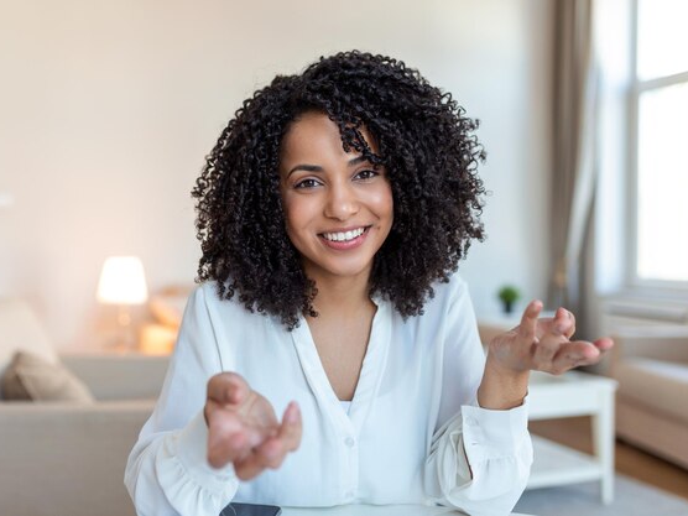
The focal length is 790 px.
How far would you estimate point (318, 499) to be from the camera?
1.16 meters

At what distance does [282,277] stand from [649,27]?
15.7 ft

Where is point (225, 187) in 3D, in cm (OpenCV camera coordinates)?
(-19, -12, 129)

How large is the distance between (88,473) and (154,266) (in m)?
2.98

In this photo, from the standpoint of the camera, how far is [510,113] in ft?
19.2

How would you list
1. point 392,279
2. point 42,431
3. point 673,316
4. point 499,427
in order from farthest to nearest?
point 673,316 → point 42,431 → point 392,279 → point 499,427

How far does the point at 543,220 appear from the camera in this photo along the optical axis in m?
5.94

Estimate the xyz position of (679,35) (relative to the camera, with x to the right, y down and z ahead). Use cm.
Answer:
(211, -140, 501)

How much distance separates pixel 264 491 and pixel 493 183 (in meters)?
4.85

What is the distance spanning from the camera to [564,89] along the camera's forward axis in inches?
224

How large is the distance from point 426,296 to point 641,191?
451 centimetres

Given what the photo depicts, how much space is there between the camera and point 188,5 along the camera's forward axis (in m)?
4.97

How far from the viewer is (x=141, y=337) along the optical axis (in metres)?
4.75

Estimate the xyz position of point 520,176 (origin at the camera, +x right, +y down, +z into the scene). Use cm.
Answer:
(130, -60, 587)

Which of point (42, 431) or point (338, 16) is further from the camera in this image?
point (338, 16)

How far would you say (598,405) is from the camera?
307cm

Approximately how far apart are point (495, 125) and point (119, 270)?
9.59 ft

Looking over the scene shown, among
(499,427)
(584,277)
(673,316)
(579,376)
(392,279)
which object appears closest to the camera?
(499,427)

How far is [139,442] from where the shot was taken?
1.12m

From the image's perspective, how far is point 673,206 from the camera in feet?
16.7

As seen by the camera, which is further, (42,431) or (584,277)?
(584,277)

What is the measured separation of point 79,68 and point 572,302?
365cm

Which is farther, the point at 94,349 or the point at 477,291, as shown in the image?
the point at 477,291
